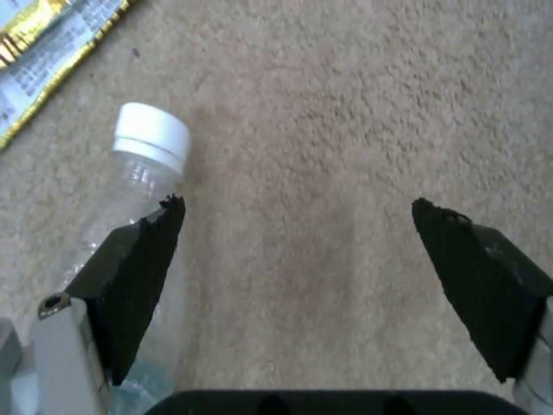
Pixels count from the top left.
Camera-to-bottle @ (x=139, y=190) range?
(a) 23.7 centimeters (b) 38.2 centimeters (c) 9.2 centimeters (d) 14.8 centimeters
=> (d) 14.8 centimeters
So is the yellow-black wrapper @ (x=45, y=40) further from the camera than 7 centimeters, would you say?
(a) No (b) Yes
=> (b) Yes
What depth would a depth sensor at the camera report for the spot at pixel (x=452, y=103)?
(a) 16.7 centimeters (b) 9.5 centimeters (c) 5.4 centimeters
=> (a) 16.7 centimeters
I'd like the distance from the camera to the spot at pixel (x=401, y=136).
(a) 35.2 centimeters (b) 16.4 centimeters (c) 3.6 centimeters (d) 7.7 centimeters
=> (b) 16.4 centimeters
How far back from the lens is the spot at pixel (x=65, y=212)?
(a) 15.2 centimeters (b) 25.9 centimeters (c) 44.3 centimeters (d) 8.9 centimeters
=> (a) 15.2 centimeters
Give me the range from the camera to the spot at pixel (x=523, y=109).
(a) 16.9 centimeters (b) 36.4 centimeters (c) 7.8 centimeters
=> (a) 16.9 centimeters
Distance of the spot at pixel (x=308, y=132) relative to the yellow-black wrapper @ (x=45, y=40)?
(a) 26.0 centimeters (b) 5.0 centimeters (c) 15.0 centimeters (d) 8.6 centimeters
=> (c) 15.0 centimeters
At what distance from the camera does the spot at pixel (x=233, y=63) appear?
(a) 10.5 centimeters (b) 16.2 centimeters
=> (b) 16.2 centimeters
